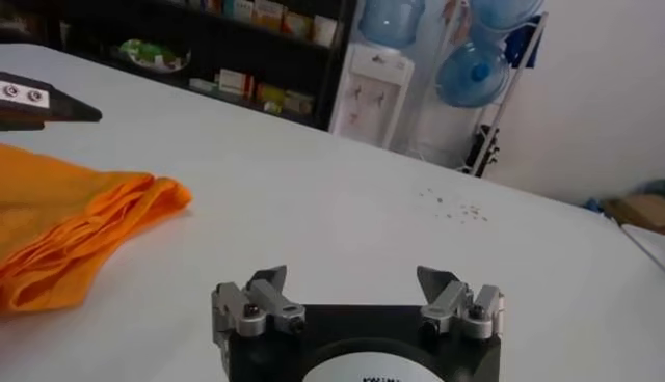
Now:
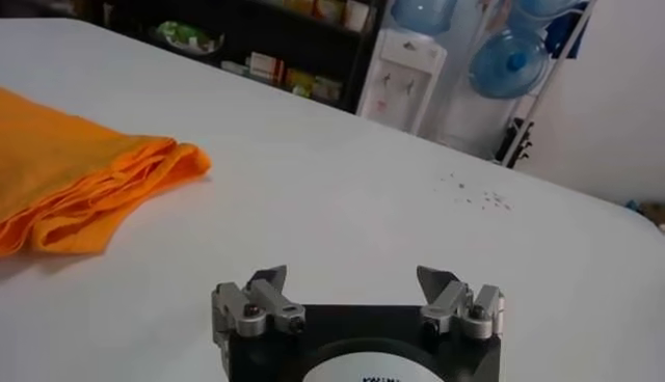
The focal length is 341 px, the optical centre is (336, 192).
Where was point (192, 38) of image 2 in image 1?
[158, 57]
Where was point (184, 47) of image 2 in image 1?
[150, 65]
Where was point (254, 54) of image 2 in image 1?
[223, 71]
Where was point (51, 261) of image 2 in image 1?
[25, 320]
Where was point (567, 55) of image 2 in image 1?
[526, 65]
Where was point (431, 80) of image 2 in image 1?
[401, 92]
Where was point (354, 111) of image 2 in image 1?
[328, 126]
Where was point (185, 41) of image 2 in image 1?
[150, 59]
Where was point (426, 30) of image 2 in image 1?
[393, 44]
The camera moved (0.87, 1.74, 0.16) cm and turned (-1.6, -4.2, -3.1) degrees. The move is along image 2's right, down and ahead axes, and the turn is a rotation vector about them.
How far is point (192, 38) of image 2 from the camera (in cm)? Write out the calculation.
Same point in image 1: (158, 57)
Lens distortion: small
Corrected for the turn = (158, 57) rotated by (1.6, 4.2, 3.1) degrees = (194, 42)
Parallax in y = 42 − 38 = 4 px, too small to triangulate
Depth ≈ 174.7 cm
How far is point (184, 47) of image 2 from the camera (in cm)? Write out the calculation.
Same point in image 1: (150, 65)
Lens distortion: small
Corrected for the turn = (150, 65) rotated by (1.6, 4.2, 3.1) degrees = (187, 50)
Parallax in x = 187 − 184 = 3 px, too small to triangulate
Depth ≈ 177.4 cm
